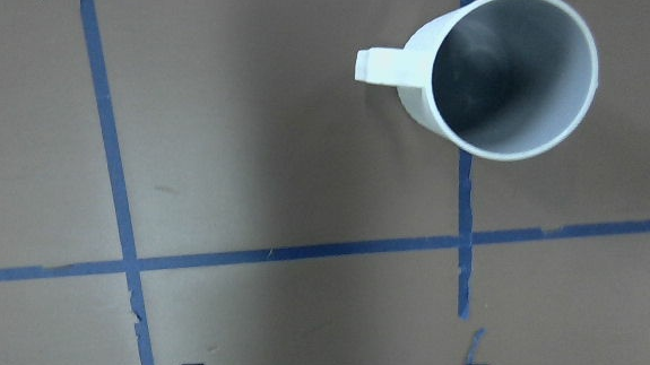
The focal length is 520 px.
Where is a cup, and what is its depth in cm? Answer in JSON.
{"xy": [497, 75], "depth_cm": 34.2}
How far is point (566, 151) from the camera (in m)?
0.357
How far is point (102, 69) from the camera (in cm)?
34.0
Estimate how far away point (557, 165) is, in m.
0.360
